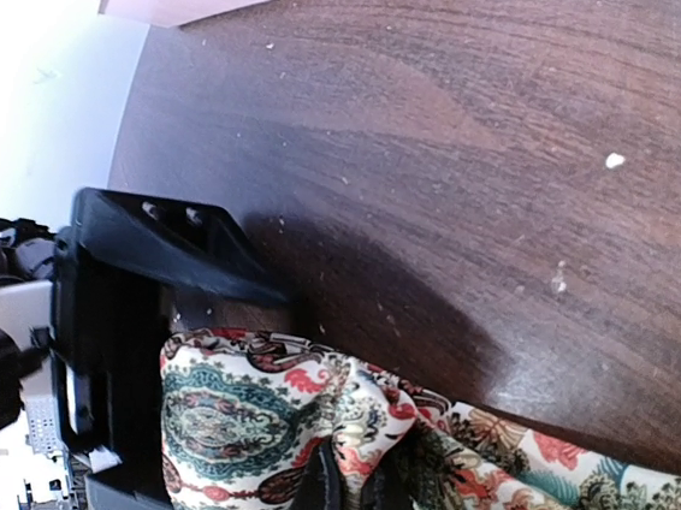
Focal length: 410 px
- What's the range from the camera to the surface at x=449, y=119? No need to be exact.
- 94 mm.
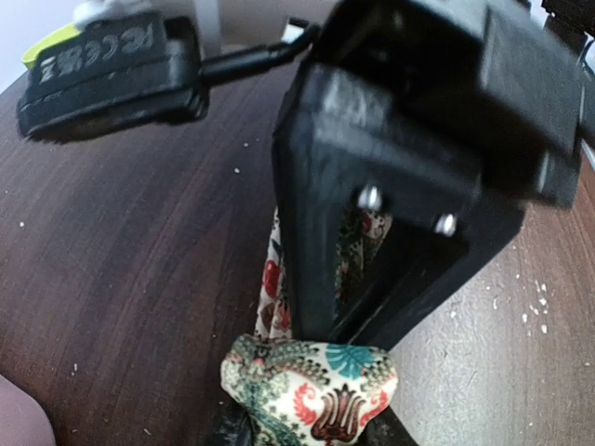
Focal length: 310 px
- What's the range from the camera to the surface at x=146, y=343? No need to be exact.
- 115 mm.
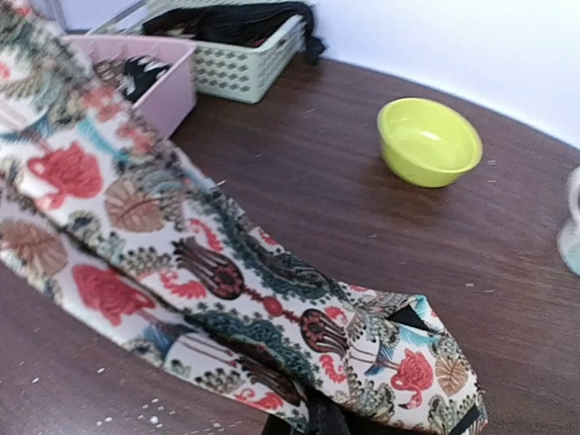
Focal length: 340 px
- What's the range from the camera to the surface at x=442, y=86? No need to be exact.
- 473 mm.
